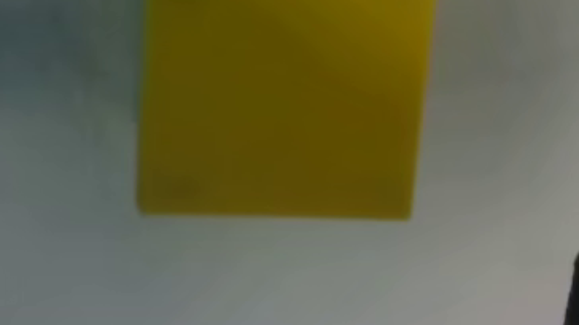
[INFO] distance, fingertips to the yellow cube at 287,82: 3 centimeters.
